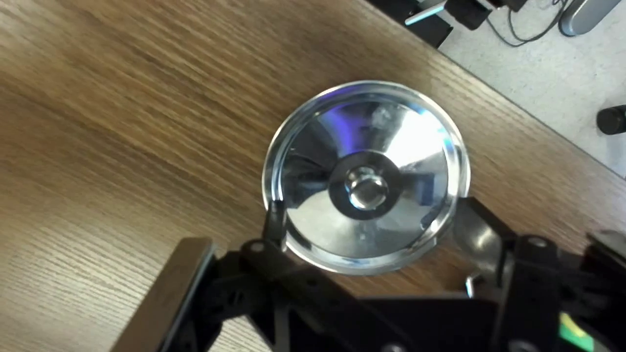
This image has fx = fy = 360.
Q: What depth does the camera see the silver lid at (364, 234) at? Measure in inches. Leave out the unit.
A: 6.9
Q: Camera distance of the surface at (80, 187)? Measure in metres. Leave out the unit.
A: 0.174
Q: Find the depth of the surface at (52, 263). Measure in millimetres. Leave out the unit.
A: 187
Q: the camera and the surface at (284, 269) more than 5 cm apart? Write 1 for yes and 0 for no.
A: 1
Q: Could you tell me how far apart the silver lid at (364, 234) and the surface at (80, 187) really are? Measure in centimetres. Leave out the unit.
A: 13.9
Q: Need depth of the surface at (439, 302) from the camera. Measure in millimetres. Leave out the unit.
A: 94
